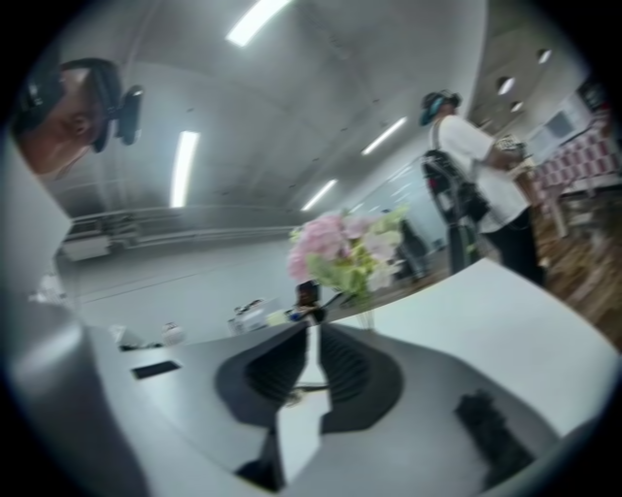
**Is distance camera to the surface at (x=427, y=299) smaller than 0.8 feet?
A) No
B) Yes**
A)

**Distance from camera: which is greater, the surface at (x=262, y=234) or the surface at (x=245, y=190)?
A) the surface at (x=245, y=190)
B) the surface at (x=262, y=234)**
B)

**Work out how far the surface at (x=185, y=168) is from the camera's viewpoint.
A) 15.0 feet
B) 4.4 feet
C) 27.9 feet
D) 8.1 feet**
B)

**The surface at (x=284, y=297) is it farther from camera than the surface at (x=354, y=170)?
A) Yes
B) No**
B)

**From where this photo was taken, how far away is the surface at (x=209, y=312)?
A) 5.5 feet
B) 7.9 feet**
B)

